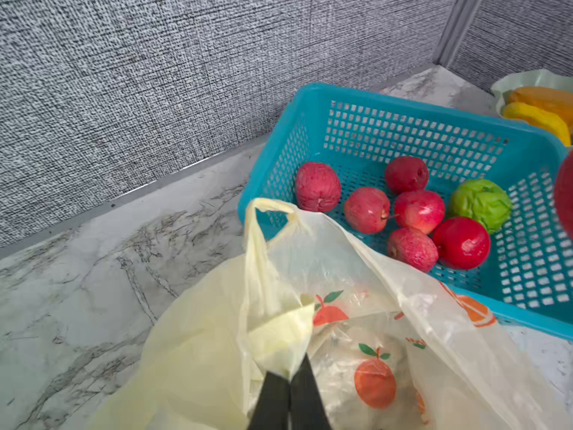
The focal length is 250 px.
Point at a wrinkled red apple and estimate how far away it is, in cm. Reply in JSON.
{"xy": [367, 207], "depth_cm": 33.0}
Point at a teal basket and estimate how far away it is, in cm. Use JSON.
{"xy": [542, 285], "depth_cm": 27.0}
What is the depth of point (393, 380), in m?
0.246
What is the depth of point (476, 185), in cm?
33.8
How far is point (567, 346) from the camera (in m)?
0.289
